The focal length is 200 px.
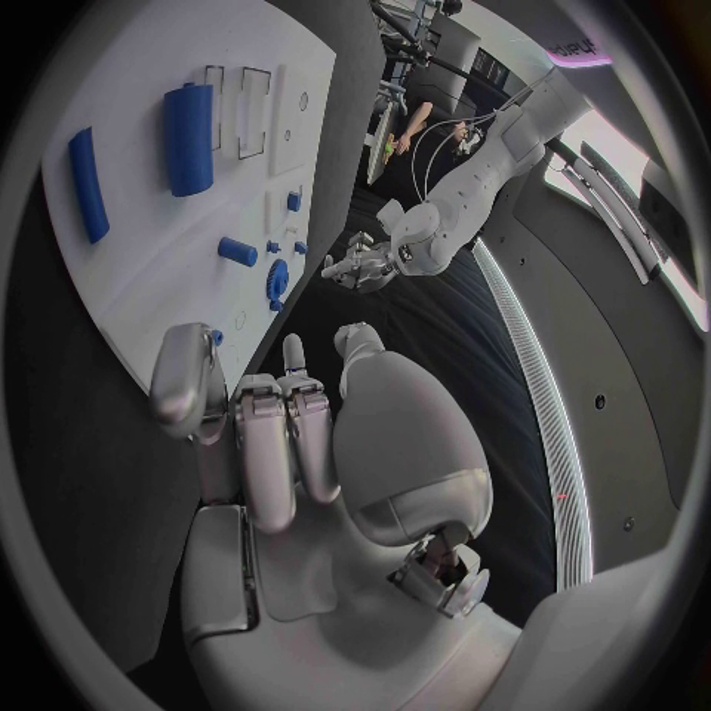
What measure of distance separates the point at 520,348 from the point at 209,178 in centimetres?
204.4

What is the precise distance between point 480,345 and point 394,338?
73.2 cm

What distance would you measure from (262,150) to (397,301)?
1.066 m

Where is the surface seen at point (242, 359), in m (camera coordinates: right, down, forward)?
(-0.161, 0.006, 0.276)

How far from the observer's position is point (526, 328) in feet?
4.414

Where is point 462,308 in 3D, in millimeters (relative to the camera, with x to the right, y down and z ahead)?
(897, -287, 1413)

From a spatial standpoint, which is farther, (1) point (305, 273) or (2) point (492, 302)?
(2) point (492, 302)

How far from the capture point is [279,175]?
0.211m

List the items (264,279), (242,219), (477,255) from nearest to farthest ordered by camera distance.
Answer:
1. (242,219)
2. (264,279)
3. (477,255)

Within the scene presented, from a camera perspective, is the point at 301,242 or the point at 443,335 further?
the point at 443,335

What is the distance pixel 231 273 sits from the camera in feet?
0.621

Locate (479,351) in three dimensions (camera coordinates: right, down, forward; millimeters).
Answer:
(862, -13, 1162)

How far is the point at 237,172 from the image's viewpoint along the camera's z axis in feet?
0.467

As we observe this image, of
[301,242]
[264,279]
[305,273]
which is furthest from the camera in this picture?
[305,273]

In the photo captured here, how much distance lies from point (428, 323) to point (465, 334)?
0.337 m

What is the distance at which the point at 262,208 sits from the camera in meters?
0.209

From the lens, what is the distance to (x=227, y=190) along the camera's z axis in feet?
0.455

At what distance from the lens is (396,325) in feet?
3.316

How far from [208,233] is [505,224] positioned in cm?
302.8

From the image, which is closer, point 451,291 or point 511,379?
point 511,379

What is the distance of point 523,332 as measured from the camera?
1.373 meters

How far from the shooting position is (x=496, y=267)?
196.5 cm

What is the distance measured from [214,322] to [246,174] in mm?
128
